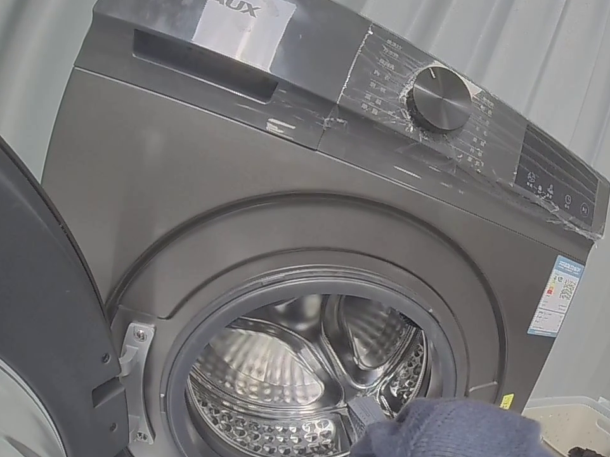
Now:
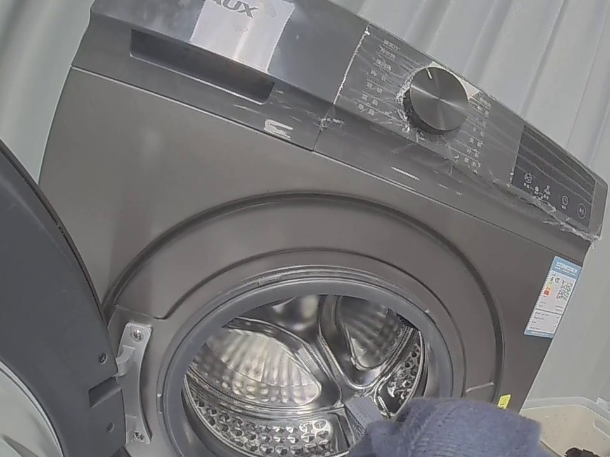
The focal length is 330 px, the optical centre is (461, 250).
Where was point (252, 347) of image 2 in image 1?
[255, 346]
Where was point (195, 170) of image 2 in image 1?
[198, 170]
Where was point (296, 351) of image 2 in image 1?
[299, 350]
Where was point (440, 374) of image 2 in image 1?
[443, 373]
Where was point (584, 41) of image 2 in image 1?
[586, 40]
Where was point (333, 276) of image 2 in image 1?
[336, 275]
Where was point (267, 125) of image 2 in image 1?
[270, 124]
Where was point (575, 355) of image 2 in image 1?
[578, 354]
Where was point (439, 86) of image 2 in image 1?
[443, 85]
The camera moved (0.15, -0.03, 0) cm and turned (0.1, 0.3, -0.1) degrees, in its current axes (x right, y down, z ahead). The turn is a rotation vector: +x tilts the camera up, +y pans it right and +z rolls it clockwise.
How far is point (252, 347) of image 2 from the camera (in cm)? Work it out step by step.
Same point in image 1: (255, 346)
Lens distortion: too large to triangulate
Depth by eye ≈ 52.2 cm
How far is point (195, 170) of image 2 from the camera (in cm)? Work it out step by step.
Same point in image 1: (198, 170)
Lens distortion: too large to triangulate
Depth by eye ≈ 20.4 cm
